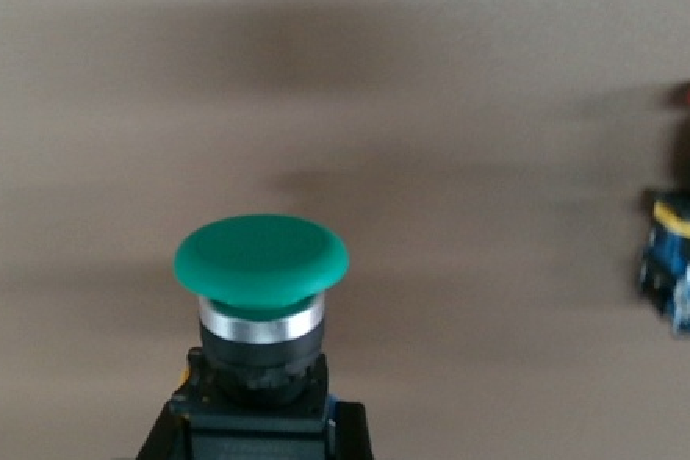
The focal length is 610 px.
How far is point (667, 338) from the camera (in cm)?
22.6
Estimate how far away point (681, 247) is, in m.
0.190
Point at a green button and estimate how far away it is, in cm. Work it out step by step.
Location: (263, 262)
Edge pixels: (174, 264), (348, 264)
Size in the image = 348 - 174 = 174 px
Actual size ≈ 3.9 cm
Distance = focal length × actual size / size in the image = 610 × 3.9 / 174 = 13.7 cm
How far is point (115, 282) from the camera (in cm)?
23.4
